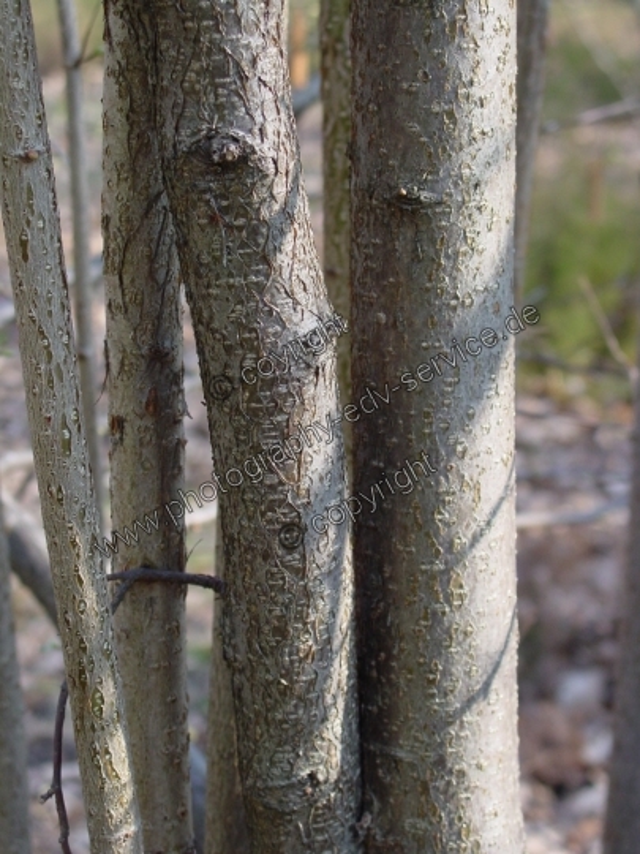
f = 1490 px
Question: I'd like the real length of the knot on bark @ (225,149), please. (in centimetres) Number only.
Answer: 3.3

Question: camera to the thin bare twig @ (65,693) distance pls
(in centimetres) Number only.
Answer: 81.8

